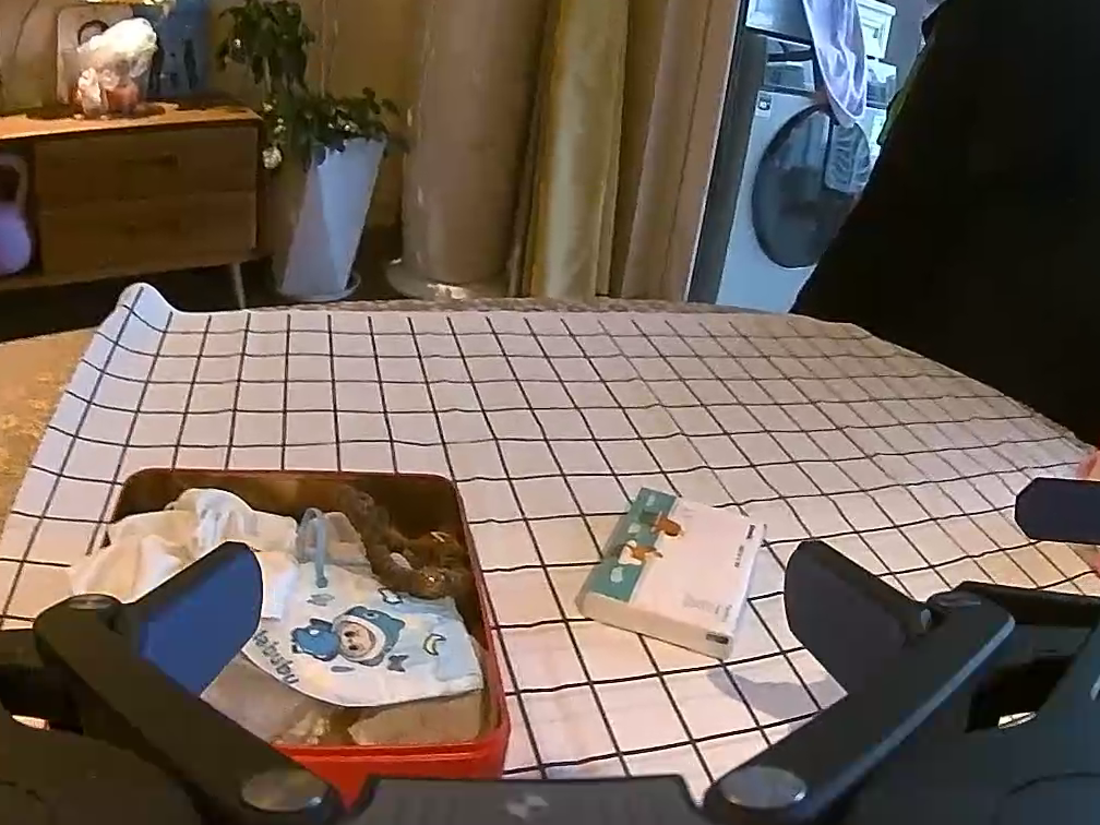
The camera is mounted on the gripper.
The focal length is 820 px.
With fingers that open to 9 inches, is the small teal-and-white tissue pack at pixel <676, 572> too wide for the gripper to close around it? Format: JSON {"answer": false}
Keeping the white cloth at pixel <174, 539> where it is, which way must the small teal-and-white tissue pack at pixel <676, 572> be moved to reach it, right or left? Format: JSON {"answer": "left"}
To get the blue cartoon bear at pixel <358, 635> over to the small teal-and-white tissue pack at pixel <676, 572>, would it have to go right or left in the image? Format: JSON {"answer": "right"}
